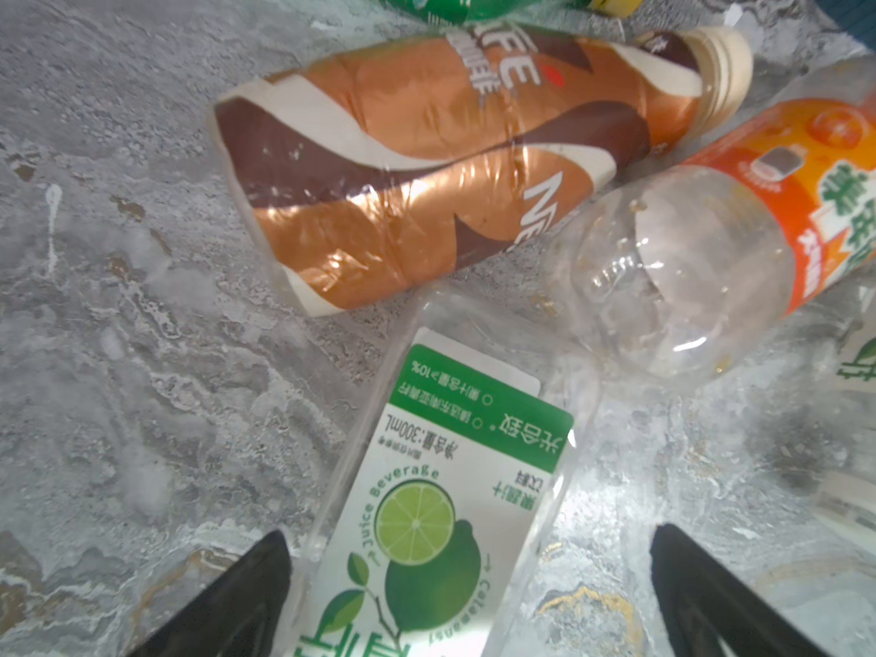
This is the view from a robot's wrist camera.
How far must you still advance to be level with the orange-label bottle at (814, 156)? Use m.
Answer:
around 0.046 metres
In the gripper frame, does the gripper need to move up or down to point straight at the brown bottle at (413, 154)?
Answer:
up
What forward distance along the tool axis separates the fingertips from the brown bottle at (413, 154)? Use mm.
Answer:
around 29 millimetres
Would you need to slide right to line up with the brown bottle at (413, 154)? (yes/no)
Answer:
no
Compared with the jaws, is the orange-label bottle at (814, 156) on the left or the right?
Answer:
right
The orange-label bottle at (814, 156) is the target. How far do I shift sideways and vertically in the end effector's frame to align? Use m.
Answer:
right: 0.093 metres, then up: 0.085 metres
